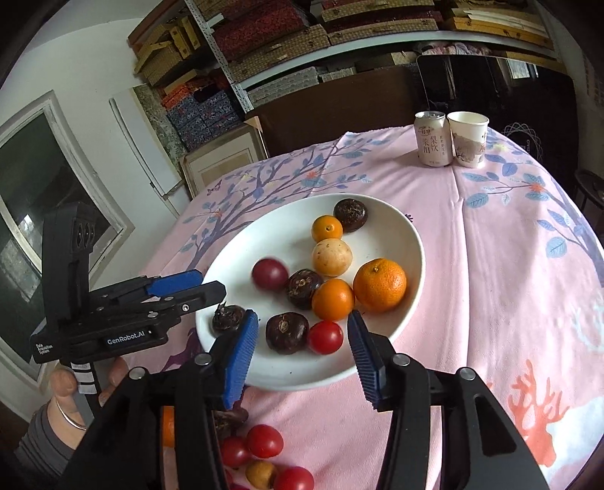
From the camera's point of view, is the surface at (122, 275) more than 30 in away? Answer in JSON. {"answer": true}
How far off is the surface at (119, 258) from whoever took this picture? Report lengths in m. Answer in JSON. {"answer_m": 1.023}
